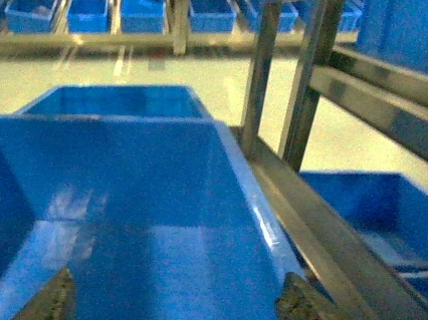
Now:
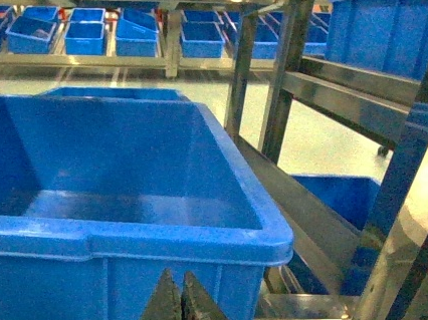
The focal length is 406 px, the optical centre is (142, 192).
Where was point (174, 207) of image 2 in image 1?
[188, 242]
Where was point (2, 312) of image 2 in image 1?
out of view
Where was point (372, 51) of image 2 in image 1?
[418, 43]
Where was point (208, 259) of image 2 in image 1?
out of view
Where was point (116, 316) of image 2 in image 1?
out of view
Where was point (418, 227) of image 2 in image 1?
out of view
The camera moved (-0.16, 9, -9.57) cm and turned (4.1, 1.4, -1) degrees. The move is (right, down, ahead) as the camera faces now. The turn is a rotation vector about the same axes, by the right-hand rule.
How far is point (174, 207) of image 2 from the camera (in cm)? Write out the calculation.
Same point in image 1: (188, 242)
Lens distortion: small
Without the rotation = (188, 242) rotated by (-4.1, -1.4, 1) degrees = (177, 272)
Parallax in y = 272 - 207 = 65 px
Pixels from centre = 272 - 192 = 80 px
Depth = (focal length * move down - pixels from centre * move ahead) / parallax = (406 * 9 - 80 * (-9.57)) / 65 = (3654 - (-765.6)) / 65 = 4419.6 / 65 = 68.0 cm
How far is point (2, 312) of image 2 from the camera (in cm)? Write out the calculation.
Same point in image 1: out of view, so can't triangulate
Depth: about 25.9 cm
